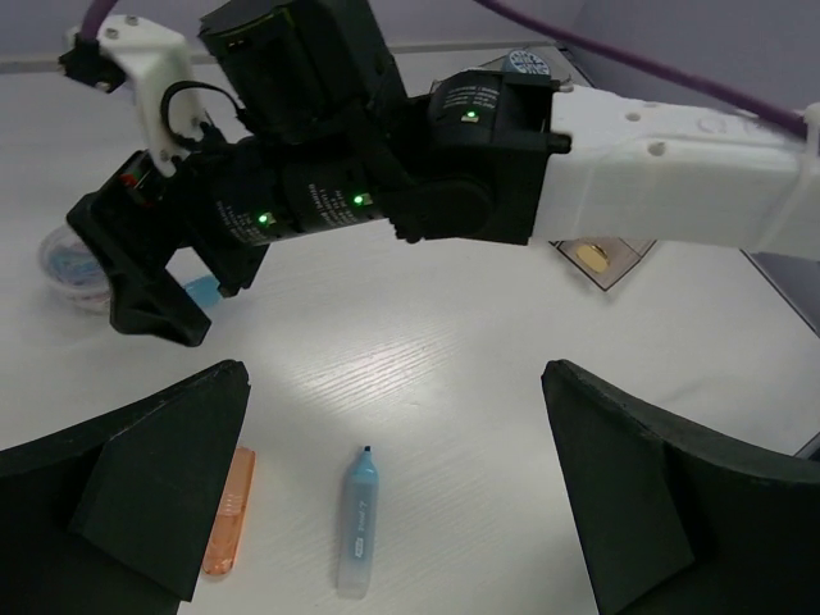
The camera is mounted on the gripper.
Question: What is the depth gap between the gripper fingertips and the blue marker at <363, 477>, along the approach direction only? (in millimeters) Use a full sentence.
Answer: In the pointing direction, the distance still to close between the jaws and the blue marker at <363, 477> is 62 mm.

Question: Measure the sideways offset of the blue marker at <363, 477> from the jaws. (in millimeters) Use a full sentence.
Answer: The side-to-side move that centers the gripper on the blue marker at <363, 477> is 32 mm to the left.

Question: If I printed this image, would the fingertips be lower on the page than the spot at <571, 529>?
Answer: No.

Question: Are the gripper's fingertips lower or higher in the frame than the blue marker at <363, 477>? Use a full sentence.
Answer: The gripper's fingertips are higher in the frame.

